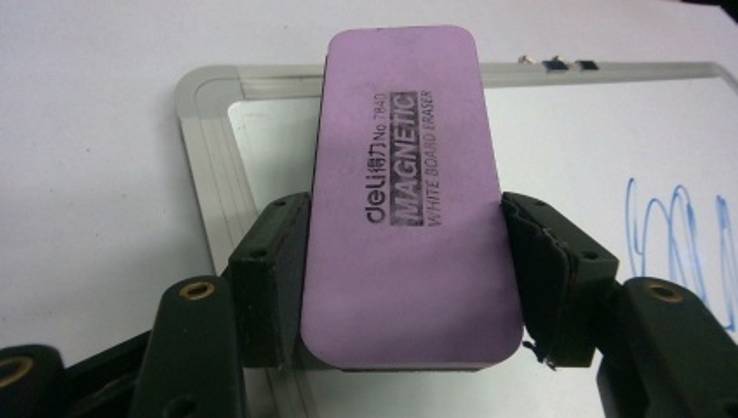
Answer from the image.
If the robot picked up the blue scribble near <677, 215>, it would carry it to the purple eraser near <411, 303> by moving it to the left in the frame.
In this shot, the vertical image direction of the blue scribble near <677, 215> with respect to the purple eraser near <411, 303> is up.
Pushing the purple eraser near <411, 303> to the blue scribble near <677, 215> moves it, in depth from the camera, farther
